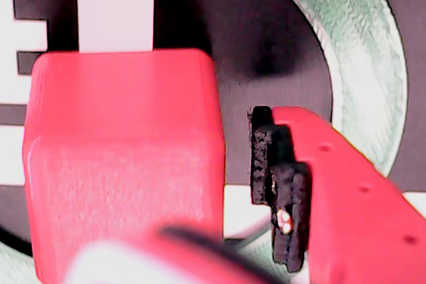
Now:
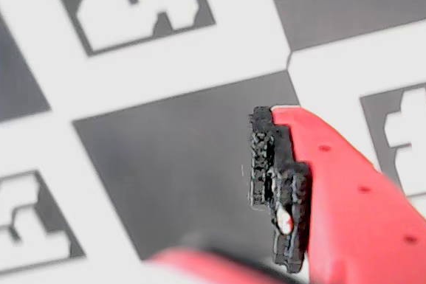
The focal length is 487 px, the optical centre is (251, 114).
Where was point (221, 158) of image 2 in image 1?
out of view
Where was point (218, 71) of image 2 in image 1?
out of view
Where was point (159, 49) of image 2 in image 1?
out of view
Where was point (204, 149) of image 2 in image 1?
out of view
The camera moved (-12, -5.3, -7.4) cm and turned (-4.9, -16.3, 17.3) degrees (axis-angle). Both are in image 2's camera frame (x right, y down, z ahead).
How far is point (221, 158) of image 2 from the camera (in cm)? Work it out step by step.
In image 1: out of view, so can't triangulate
Depth by eye ≈ 26.7 cm
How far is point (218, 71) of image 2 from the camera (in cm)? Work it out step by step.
In image 1: out of view, so can't triangulate
Depth by eye ≈ 24.4 cm
